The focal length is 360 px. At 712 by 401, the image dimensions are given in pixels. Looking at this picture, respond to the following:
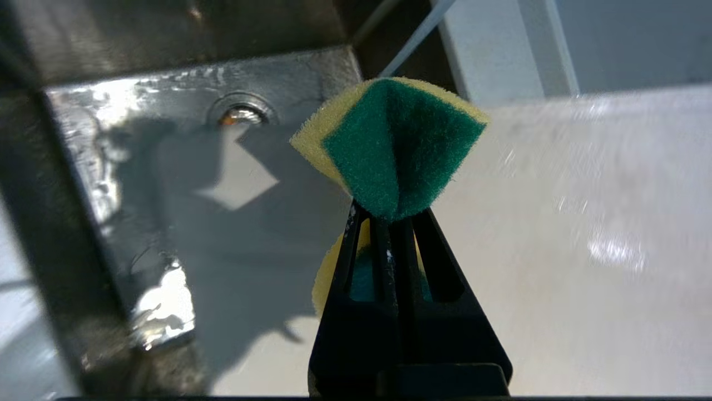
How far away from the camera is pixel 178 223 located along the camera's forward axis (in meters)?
0.523

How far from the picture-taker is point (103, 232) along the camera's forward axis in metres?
0.480

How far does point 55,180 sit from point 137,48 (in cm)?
19.4

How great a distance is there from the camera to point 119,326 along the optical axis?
0.458 meters

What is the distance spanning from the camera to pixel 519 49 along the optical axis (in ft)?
1.827

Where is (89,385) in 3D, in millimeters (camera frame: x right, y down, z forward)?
(-232, 157, 314)

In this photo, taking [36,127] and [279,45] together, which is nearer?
[36,127]

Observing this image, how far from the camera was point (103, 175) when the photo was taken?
0.489 metres

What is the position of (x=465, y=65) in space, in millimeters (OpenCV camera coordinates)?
(155, -196, 511)

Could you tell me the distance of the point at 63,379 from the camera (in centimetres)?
29.3

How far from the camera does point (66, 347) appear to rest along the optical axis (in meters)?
0.297

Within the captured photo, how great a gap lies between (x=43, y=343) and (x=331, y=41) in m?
0.573

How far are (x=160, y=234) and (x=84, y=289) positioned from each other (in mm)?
135

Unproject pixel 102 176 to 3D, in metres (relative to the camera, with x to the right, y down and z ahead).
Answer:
(-0.342, -0.039, 0.488)

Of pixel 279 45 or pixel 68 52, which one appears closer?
pixel 68 52

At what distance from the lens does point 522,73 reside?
554 millimetres

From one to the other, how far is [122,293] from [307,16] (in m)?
0.473

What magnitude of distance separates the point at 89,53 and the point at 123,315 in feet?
1.107

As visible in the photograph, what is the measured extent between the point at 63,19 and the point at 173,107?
169 millimetres

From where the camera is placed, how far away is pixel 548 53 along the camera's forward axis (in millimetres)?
576

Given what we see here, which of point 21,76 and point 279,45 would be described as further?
point 279,45
